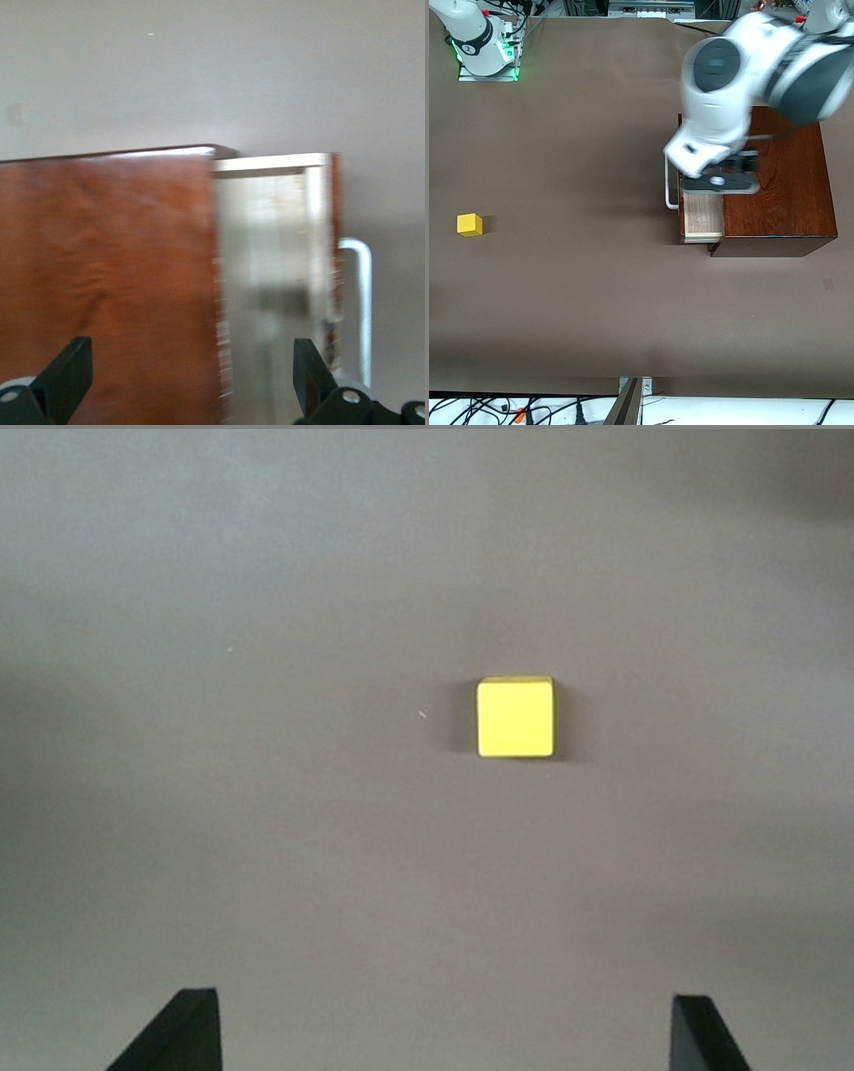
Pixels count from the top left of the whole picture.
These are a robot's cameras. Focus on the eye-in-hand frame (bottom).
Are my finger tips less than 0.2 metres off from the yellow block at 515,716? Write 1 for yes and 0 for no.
0
